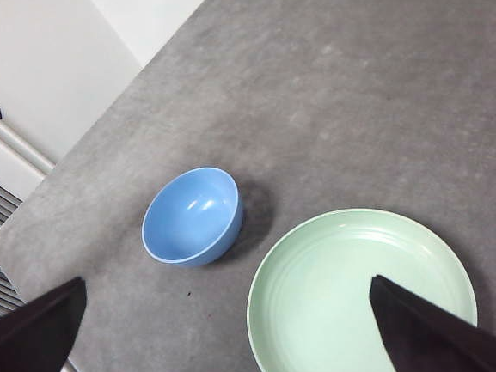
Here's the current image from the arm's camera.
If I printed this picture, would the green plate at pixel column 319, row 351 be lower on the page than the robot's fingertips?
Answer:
Yes
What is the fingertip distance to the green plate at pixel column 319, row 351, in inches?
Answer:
10.9 in
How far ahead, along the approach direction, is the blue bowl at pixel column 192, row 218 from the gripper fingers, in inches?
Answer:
14.9 in
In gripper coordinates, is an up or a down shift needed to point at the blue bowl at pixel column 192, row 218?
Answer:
Down
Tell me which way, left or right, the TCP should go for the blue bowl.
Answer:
Left
